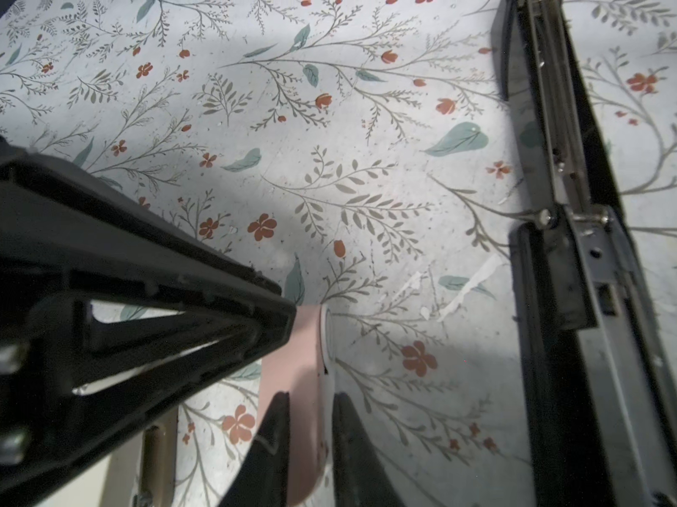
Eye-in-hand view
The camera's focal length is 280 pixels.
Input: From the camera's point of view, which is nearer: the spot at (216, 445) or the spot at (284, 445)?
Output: spot at (284, 445)
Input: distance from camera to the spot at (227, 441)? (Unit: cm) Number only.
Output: 13.1
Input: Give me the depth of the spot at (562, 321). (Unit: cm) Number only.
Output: 11.5
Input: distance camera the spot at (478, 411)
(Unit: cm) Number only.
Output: 12.5
